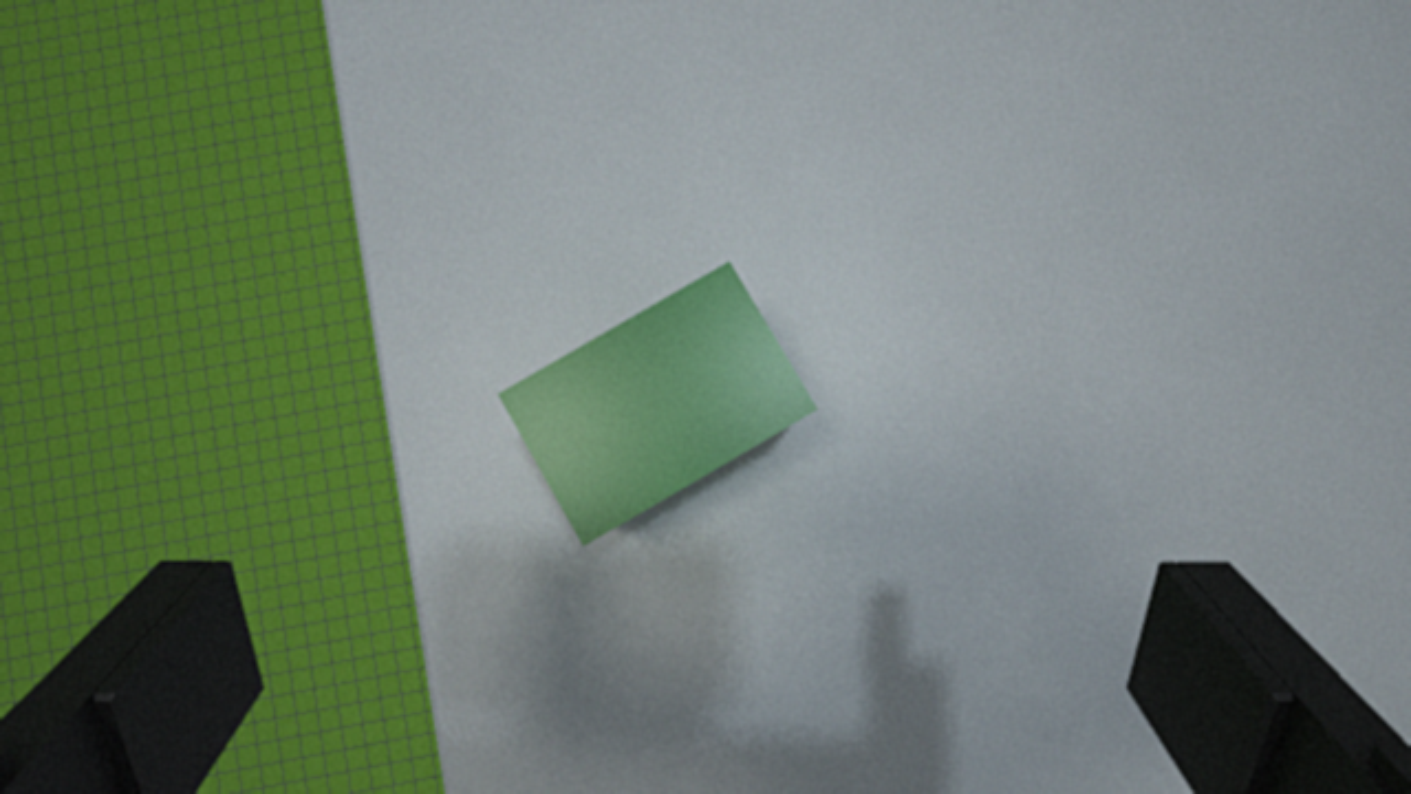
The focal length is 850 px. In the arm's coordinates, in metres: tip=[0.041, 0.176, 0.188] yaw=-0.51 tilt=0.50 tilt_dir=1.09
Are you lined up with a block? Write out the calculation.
Block: pixel (655, 402)
Spot straight below the gripper: (703, 542)
Offset right in the image ≈ -0.010 m
Offset up in the image ≈ 0.032 m
Image right, in the arm's axes = (cos(yaw), sin(yaw)) = (cos(-0.51), sin(-0.51)) = (0.873, -0.488)
Image up, in the arm's axes = (-sin(yaw), cos(yaw)) = (0.488, 0.873)
Move = offset right × image right + offset up × image up = -0.010 × (0.873, -0.488) + 0.032 × (0.488, 0.873) = (0.007, 0.033) m
New position = tip + move = (0.041, 0.176) + (0.007, 0.033) = (0.048, 0.209) m
Length of the move = √(0.007² + 0.033²) = 0.034 m
Lined up (within 0.02 m)? 0.034 ≥ 0.02, so no
